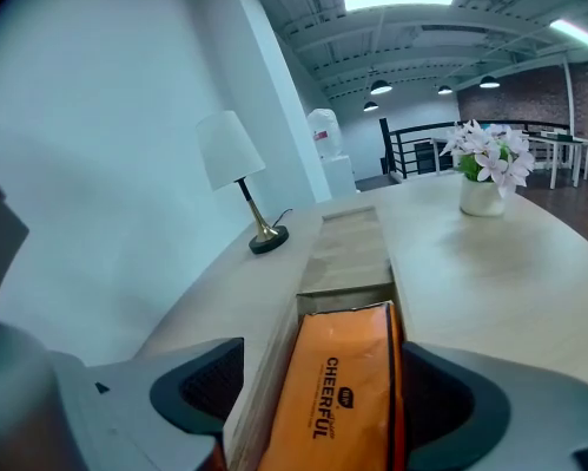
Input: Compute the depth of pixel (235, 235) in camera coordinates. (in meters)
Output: ~0.776 metres.
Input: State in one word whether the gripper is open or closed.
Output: Open
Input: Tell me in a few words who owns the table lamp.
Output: Can't tell from the photo.
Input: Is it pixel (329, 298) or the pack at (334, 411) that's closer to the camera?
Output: The pack at (334, 411).
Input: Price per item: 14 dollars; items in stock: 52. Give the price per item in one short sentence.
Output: The price per item is 14 dollars.
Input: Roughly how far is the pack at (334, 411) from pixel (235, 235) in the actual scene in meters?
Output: ~0.763 metres.
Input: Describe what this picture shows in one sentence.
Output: A gripper's two fingers are on either side of an orange pack in a long box on a pale table, with a lamp and a potted plant with pale flowers further back in a large room.
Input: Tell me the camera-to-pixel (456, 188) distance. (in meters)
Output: ~0.415 metres.
